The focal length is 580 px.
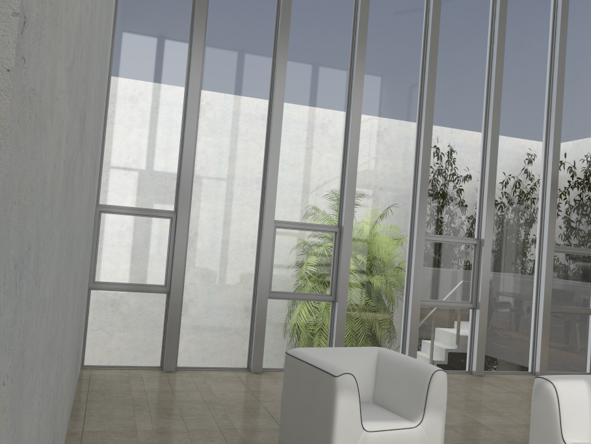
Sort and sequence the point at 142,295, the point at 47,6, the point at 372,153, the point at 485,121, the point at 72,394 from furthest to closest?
1. the point at 485,121
2. the point at 372,153
3. the point at 142,295
4. the point at 72,394
5. the point at 47,6

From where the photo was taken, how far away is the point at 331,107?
651cm

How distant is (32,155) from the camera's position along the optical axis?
1.15 meters

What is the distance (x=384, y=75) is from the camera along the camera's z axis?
671cm

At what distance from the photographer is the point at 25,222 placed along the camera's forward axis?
1132mm

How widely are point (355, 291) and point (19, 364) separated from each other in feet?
18.1

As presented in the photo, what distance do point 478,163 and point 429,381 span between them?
4.18m

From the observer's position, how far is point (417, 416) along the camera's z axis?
3530mm

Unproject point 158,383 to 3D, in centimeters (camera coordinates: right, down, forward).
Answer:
(-127, 150, 535)

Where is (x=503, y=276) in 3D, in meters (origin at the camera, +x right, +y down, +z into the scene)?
(2.57, 0.67, 7.18)

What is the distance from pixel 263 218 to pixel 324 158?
99cm

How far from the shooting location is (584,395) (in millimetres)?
3525

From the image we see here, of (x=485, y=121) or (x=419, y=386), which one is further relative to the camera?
(x=485, y=121)

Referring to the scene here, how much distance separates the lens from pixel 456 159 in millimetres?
6997

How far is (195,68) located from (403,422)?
4.07m

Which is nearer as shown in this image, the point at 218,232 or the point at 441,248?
the point at 218,232

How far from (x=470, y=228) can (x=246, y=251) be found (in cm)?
279

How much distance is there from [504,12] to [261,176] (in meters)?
3.68

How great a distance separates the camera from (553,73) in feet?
24.2

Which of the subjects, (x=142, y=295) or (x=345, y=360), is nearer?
(x=345, y=360)

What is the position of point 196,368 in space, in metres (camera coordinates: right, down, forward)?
(-1.03, 1.53, 6.01)

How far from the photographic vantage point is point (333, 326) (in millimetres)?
6433

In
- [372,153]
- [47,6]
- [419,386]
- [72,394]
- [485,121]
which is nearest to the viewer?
[47,6]
